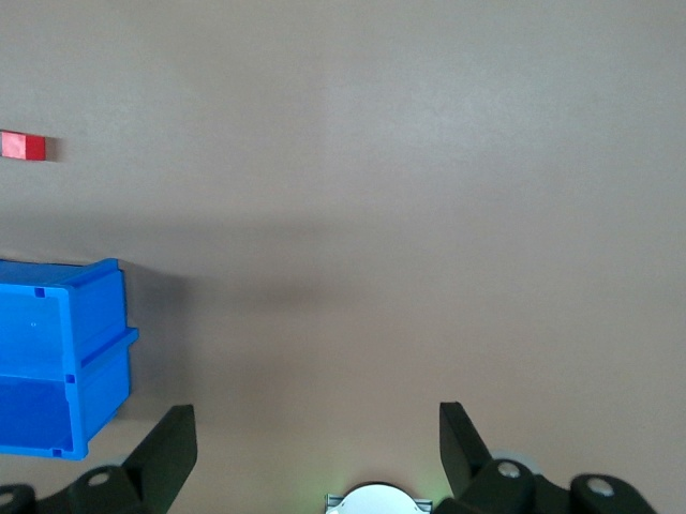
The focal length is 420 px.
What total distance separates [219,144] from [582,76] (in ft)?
1.660

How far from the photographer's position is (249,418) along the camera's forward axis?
0.699 metres

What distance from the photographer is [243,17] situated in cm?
55.6

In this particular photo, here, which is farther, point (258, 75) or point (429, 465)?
point (429, 465)

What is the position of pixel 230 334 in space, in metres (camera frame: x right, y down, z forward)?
(-0.183, 0.122, 0.665)

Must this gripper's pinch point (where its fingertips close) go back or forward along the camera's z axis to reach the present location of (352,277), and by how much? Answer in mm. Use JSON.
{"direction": "forward", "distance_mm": 467}

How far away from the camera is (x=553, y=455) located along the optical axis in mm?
679

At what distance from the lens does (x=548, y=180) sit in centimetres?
58.1

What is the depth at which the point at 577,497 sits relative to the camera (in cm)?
9.4

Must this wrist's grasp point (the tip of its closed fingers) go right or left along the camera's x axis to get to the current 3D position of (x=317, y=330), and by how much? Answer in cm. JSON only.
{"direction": "left", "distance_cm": 3.2}

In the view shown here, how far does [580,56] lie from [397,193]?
298 mm

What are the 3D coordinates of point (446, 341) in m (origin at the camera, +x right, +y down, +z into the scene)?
(0.157, 0.128, 0.645)

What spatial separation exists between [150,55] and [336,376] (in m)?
0.548

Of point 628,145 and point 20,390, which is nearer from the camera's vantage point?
point 628,145

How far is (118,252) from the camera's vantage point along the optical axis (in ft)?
2.113

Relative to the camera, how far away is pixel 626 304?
0.614 meters

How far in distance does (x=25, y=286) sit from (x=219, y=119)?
0.325 metres

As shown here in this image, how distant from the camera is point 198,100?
58.4 cm

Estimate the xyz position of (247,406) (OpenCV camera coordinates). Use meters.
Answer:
(-0.165, 0.248, 0.694)

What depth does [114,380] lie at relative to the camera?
0.634 metres

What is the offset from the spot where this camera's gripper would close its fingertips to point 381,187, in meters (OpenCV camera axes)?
(0.062, -0.162, 0.434)

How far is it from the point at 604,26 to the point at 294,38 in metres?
0.404

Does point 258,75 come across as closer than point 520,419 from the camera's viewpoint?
Yes

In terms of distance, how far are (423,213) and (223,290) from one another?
0.329m

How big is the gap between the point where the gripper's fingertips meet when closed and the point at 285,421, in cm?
58.1
